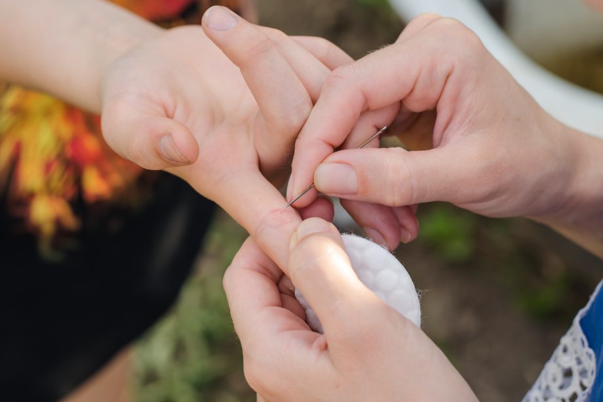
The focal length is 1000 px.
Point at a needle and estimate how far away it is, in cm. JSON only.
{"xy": [360, 147], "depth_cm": 29.3}
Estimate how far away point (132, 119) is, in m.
0.271
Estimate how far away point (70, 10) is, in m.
0.318
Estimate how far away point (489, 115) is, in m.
0.278
